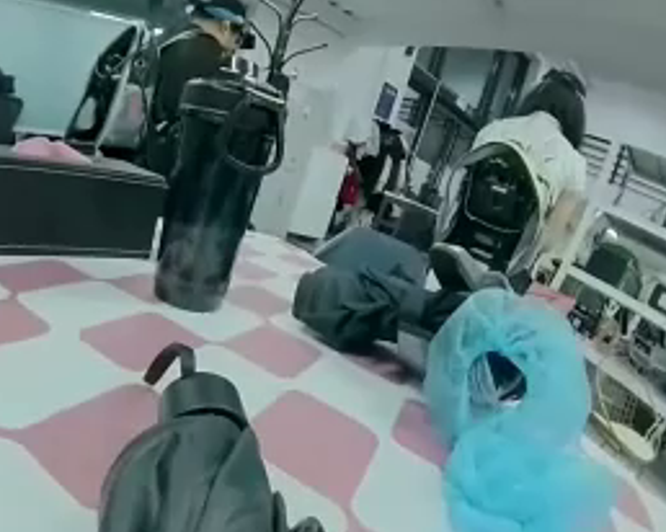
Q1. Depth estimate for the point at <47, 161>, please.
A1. Depth: 30.9 centimeters.

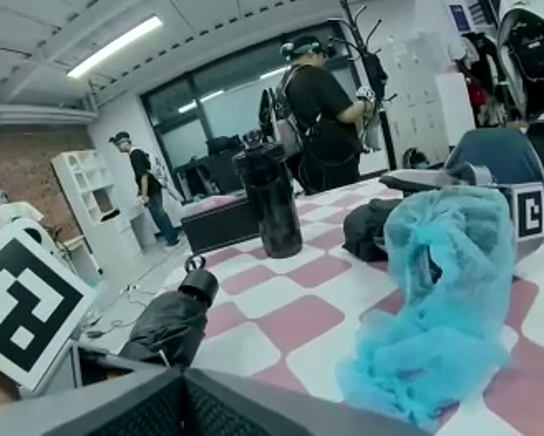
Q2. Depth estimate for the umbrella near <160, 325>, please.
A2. Depth: 17.8 centimeters.

